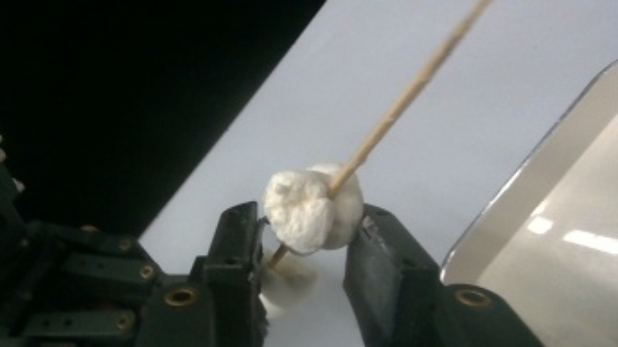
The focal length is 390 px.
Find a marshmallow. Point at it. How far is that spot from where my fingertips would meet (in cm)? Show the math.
Where the fingertips would meet: at (296, 238), depth: about 11.2 cm
Marshmallow: at (315, 220), depth: about 8.7 cm
Ahead = object depth - fingertip depth = 8.7 - 11.2 = -2.5 cm
Right of the fingertips: about 0.2 cm
Down from the fingertips: about -0.5 cm
Straight-line distance = sqrt(ahead^2 + right^2 + down^2) = sqrt((-2.5)^2 + 0.2^2 + (-0.5)^2) = 2.6 cm
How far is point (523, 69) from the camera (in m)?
0.22
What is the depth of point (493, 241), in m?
0.17
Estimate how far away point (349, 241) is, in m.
0.10
